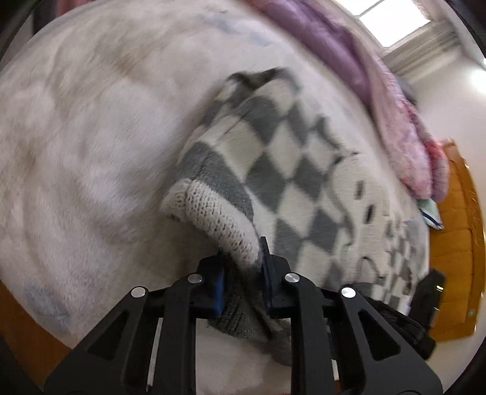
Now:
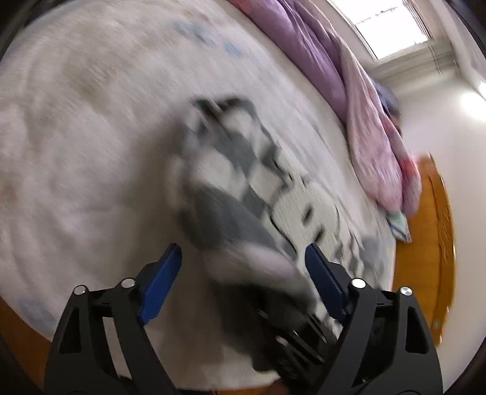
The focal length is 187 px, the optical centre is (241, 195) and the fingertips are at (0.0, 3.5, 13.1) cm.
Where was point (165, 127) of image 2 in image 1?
[203, 96]
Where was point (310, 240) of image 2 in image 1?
[363, 217]
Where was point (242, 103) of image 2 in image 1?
[284, 74]
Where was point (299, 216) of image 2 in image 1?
[351, 192]
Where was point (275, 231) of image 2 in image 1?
[332, 204]
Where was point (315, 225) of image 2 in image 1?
[367, 203]
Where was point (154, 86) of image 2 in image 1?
[191, 62]
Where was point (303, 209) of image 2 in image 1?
[355, 186]
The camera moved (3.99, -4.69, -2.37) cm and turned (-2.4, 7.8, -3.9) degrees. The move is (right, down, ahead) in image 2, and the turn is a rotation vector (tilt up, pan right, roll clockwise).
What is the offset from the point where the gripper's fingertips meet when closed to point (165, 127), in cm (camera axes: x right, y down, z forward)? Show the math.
Match in image 1: (203, 96)
Lens distortion: too large to triangulate
Depth by eye: about 22.4 cm
Right of the camera: about -10.2 cm
Down from the camera: about -9.1 cm
From the fingertips = (right, down, depth) - fingertips = (-10.2, -9.1, 22.4) - (0.0, 3.5, 13.1) = (-10.2, -12.6, 9.3) cm
Would the fingertips close on that exact spot? no
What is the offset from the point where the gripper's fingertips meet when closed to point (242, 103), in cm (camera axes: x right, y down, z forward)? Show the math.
Match in image 1: (284, 74)
Lens distortion: too large to triangulate
Depth by eye: about 21.5 cm
Right of the camera: about 0.1 cm
Down from the camera: about -11.6 cm
From the fingertips = (right, down, depth) - fingertips = (0.1, -11.6, 21.5) - (0.0, 3.5, 13.1) = (0.1, -15.1, 8.4) cm
Would the fingertips close on that exact spot? no
